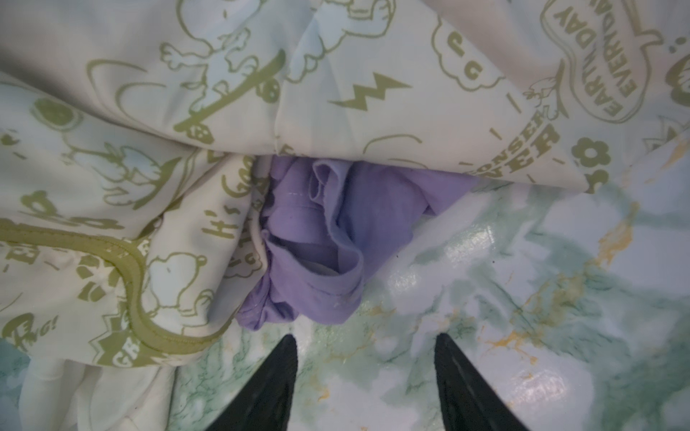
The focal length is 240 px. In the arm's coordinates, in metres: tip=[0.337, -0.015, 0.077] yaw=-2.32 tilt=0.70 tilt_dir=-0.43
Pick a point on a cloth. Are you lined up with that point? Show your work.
Cloth: at (317, 256)
Where the gripper would land if lowered straight down: (387, 311)
Error right in the picture ~ -0.026 m
Error up in the picture ~ 0.032 m
Picture right, in the arm's axes = (cos(yaw), sin(yaw)) = (cos(-2.32), sin(-2.32)) = (-0.681, -0.732)
Picture up, in the arm's axes = (-sin(yaw), cos(yaw)) = (0.732, -0.681)
Move = error right * picture right + error up * picture up = -0.026 * (-0.681, -0.732) + 0.032 * (0.732, -0.681) = (0.041, -0.003) m
New position = tip + move = (0.337, -0.015) + (0.041, -0.003) = (0.378, -0.018) m
Length of the move = sqrt(0.041**2 + (-0.003)**2) = 0.041 m
Lined up (within 0.02 m)? 0.041 >= 0.02, so no
